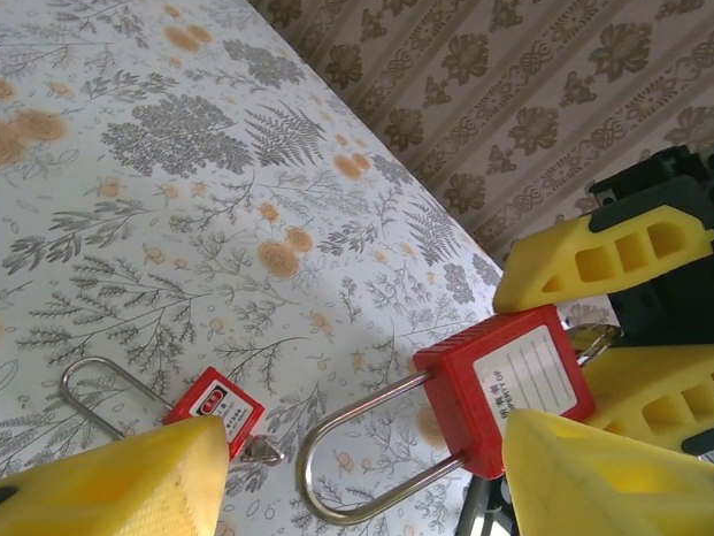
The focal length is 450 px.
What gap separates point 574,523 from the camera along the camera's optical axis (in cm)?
6.4

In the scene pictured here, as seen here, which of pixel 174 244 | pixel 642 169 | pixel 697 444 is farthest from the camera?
pixel 174 244

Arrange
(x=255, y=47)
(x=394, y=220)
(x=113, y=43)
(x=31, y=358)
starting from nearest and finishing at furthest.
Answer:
(x=31, y=358)
(x=113, y=43)
(x=394, y=220)
(x=255, y=47)

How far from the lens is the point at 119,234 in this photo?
315mm

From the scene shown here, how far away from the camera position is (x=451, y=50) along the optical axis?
0.641 m

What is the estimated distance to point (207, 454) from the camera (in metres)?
0.083

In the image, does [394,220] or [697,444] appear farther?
[394,220]

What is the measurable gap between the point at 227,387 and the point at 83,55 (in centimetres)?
33.4

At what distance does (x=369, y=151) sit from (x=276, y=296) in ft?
1.107

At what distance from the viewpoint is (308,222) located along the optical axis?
0.457 m

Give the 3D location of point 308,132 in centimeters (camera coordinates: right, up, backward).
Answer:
(-6.1, 17.0, -56.5)

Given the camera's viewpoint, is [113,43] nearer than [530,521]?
No

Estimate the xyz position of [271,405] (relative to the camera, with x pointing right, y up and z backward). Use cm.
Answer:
(-5.9, -9.5, -31.0)

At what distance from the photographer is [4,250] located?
26.2cm

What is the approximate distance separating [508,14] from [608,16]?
12.1 centimetres

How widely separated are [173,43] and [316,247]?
0.289m

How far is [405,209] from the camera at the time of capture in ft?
1.971

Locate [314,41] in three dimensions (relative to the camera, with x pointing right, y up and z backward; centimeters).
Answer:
(-6.9, 36.7, -72.7)

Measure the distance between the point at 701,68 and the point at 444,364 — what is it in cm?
61.9

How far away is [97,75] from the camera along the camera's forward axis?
15.55 inches

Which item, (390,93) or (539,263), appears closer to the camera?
(539,263)

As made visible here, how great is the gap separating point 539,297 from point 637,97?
57.3 cm

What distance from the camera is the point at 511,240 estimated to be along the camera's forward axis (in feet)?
2.327
